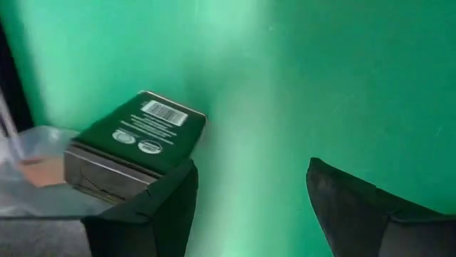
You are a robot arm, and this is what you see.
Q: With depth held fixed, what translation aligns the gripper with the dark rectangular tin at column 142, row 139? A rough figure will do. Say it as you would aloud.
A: left sixty millimetres; up five millimetres
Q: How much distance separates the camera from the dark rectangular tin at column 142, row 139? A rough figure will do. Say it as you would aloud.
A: one hundred thirty-two millimetres
